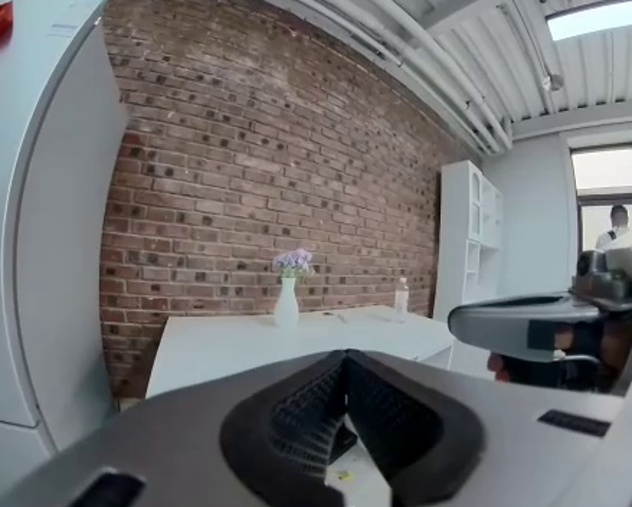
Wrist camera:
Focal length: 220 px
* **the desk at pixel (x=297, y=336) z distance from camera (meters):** 0.802
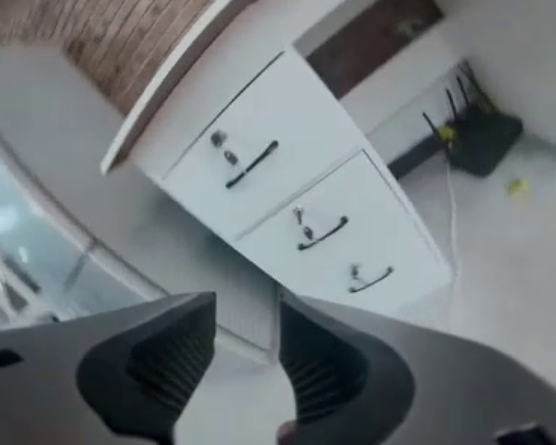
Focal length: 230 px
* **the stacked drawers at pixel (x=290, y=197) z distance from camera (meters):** 0.390
